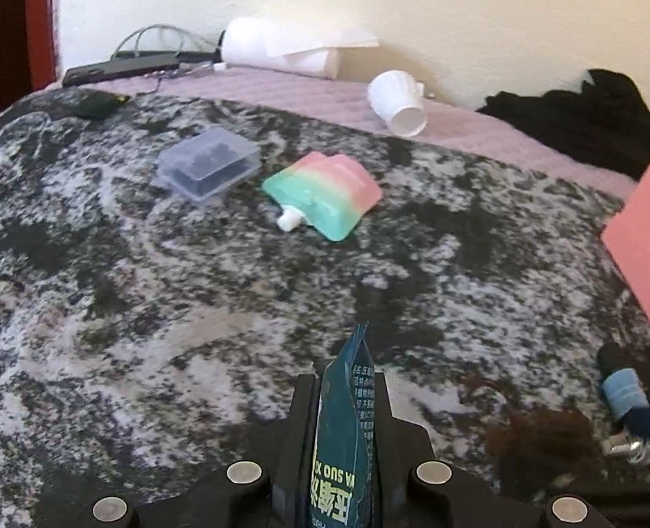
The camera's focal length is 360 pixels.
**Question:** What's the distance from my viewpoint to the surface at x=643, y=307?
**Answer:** I'd estimate 28.9cm.

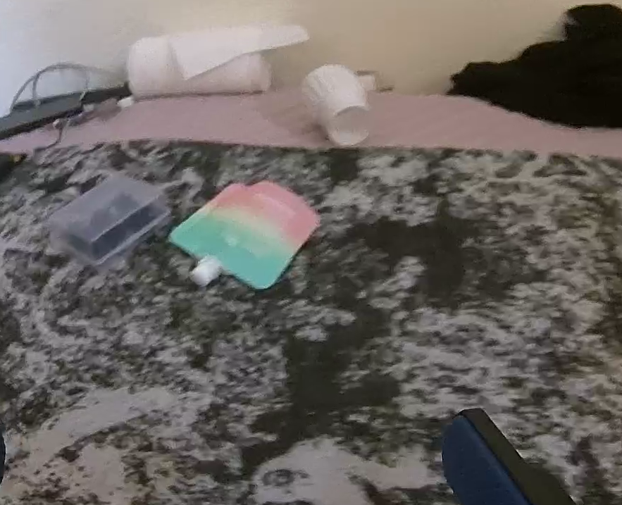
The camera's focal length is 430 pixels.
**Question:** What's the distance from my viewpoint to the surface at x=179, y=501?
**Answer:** I'd estimate 17.9cm.

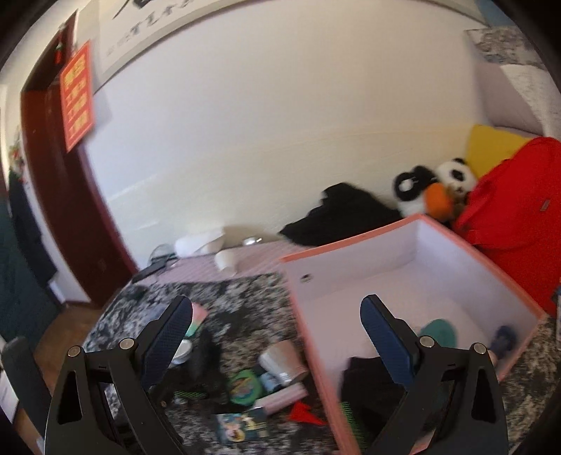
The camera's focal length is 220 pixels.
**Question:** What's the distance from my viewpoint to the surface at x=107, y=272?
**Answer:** I'd estimate 151.6cm.

